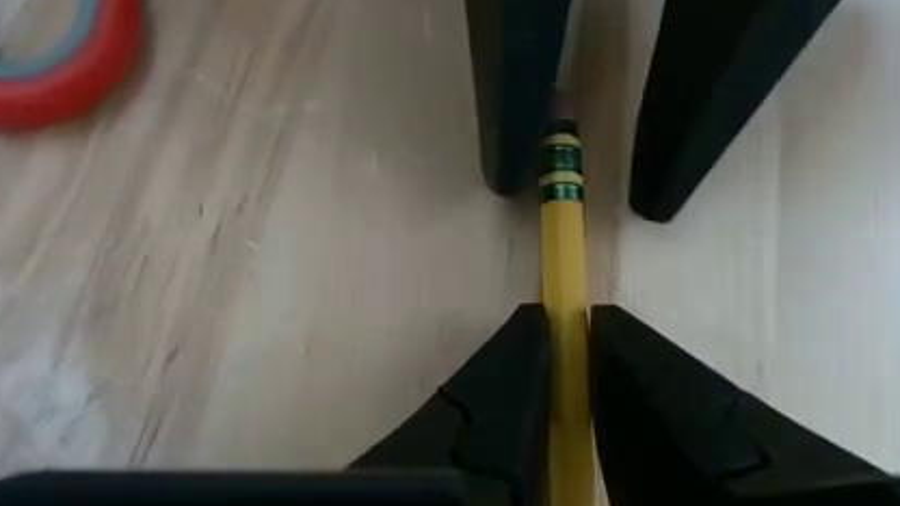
Which side of the fingers is the scissors at column 7, row 94 on, and how far over? -> left by 8.3 cm
how about the scissors at column 7, row 94, up or down from the tool axis in the gripper cam? -> up
Would you say the yellow pencil at column 574, row 502 is less than 5.6 cm from the gripper's fingertips? -> yes
